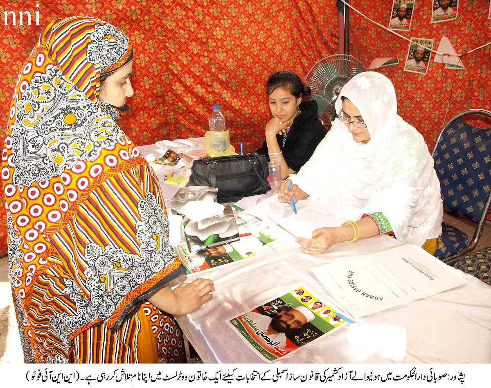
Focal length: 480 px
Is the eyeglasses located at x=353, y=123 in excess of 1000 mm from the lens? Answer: Yes.
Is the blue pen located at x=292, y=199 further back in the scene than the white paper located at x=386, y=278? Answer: Yes.
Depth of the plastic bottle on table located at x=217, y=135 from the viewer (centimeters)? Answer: About 233.5 cm.
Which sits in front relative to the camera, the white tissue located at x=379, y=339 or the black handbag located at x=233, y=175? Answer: The white tissue.
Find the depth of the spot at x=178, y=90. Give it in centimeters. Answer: About 318.6 cm.
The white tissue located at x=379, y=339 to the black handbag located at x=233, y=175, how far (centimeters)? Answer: About 85.4 cm.
